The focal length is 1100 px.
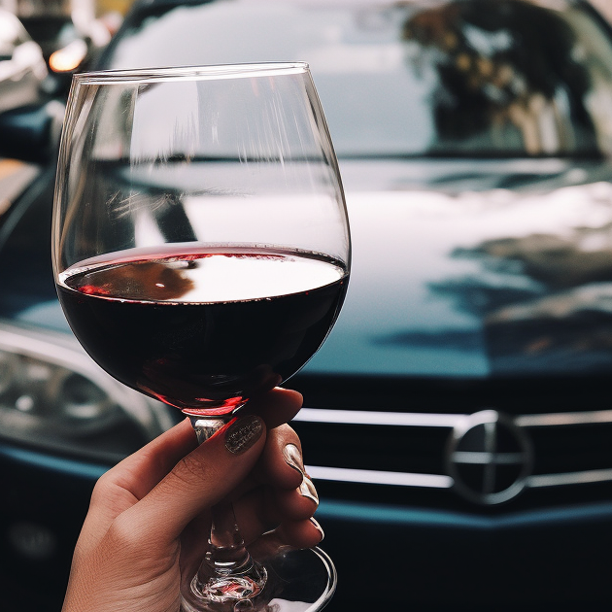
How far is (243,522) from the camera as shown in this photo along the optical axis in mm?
1368

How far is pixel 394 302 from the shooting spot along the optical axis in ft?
6.91

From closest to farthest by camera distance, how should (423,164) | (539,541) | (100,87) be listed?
(100,87)
(539,541)
(423,164)

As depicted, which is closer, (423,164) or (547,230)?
(547,230)

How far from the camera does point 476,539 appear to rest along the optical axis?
6.55 feet

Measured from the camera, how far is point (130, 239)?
1060 millimetres

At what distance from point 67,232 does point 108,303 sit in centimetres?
10

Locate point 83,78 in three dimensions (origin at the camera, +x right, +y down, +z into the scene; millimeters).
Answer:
(-216, -221, 1054)

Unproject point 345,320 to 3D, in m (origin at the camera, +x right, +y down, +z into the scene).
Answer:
(0.07, 0.03, 2.06)

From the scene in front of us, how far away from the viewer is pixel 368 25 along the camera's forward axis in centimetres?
322

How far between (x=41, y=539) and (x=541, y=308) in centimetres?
107

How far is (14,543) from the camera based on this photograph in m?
2.20

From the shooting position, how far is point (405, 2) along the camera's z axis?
3.32 meters

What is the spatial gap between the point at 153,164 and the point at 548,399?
1201 millimetres

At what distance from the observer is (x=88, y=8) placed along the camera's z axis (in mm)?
72213

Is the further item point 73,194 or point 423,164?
point 423,164

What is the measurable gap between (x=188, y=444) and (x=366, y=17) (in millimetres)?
2259

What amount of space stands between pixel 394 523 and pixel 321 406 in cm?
25

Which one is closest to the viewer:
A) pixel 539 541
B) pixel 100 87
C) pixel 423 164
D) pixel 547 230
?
pixel 100 87

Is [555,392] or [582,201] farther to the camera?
[582,201]

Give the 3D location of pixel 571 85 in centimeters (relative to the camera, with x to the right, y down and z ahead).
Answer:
(75, -63, 317)

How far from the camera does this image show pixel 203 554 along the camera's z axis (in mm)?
1349

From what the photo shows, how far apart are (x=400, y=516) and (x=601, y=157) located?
55.0 inches
